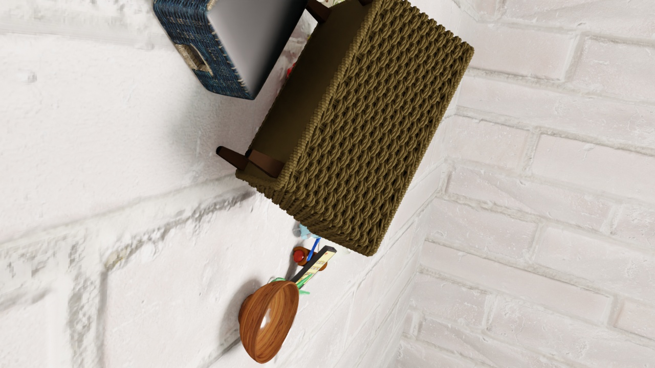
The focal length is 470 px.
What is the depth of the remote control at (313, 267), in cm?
98.8
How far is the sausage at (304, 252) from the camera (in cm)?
103.3
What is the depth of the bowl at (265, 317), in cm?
83.3
